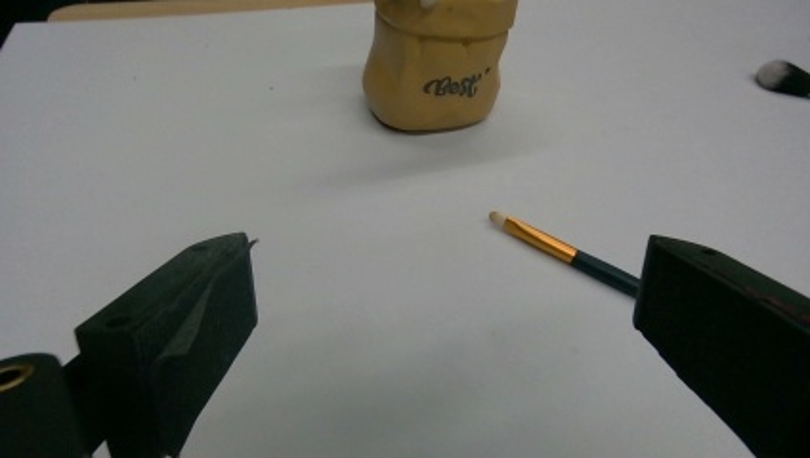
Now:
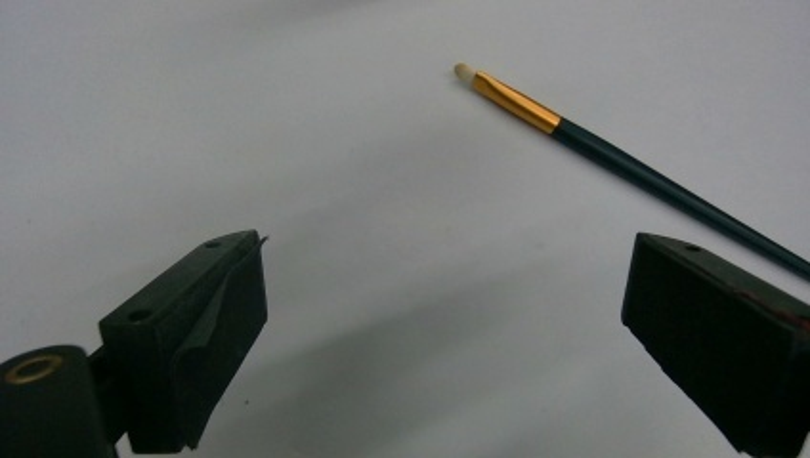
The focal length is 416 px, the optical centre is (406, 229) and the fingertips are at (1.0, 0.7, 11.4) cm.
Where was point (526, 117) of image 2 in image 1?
[548, 250]
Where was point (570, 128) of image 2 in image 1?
[586, 258]
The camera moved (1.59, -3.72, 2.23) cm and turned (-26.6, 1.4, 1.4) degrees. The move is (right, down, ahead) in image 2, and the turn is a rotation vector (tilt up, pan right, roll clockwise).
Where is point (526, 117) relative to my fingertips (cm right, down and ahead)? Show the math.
In image 1: (548, 250)
Lens distortion: small
With the camera's turn undone = (548, 250) rotated by (26.6, -1.4, -1.4) degrees = (547, 43)
Shift in y = 43 − 117 = -74 px
Pixels from centre = 43 − 229 = -186 px
Depth = (focal length × move down − pixels from centre × move ahead) / shift = (416 × (-3.72) − (-186) × 2.23) / (-74) = (-1547.52 − (-414.78)) / (-74) = -1132.74 / (-74) = 15.3 cm
Right of the camera = (x − centre x) × depth / focal length = (526 − 406) × 15.3 / 416 = 4.4 cm
Down from the camera = (y − centre y) × depth / focal length = (117 − 229) × 15.3 / 416 = -4.1 cm
From the fingertips = (right, down, depth) − fingertips = (4.4, -4.1, 15.3) − (1.0, 0.7, 11.4) = (3.4, -4.8, 3.9) cm
Would the fingertips close on that exact spot? no
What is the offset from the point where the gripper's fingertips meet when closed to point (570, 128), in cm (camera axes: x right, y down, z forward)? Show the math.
In image 1: (586, 258)
Lens distortion: small
With the camera's turn undone = (586, 258) rotated by (26.6, -1.4, -1.4) degrees = (586, 52)
Shift in y = 52 − 128 = -76 px
Pixels from centre = 52 − 229 = -177 px
Depth = (focal length × move down − pixels from centre × move ahead) / shift = (416 × (-3.72) − (-177) × 2.23) / (-76) = (-1547.52 − (-394.71)) / (-76) = -1152.81 / (-76) = 15.2 cm
Right of the camera = (x − centre x) × depth / focal length = (570 − 406) × 15.2 / 416 = 6.0 cm
Down from the camera = (y − centre y) × depth / focal length = (128 − 229) × 15.2 / 416 = -3.7 cm
From the fingertips = (right, down, depth) − fingertips = (6.0, -3.7, 15.2) − (1.0, 0.7, 11.4) = (5.0, -4.4, 3.8) cm
Would the fingertips close on that exact spot? no
